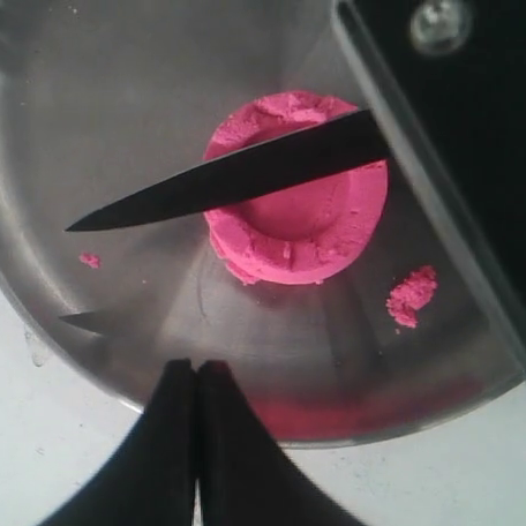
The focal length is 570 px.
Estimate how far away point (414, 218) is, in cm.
20.5
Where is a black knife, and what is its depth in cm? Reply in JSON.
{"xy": [182, 195], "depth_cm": 16.5}
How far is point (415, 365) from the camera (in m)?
0.198
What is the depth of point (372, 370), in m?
0.201
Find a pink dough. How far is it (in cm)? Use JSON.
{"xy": [411, 297], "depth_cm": 20.1}
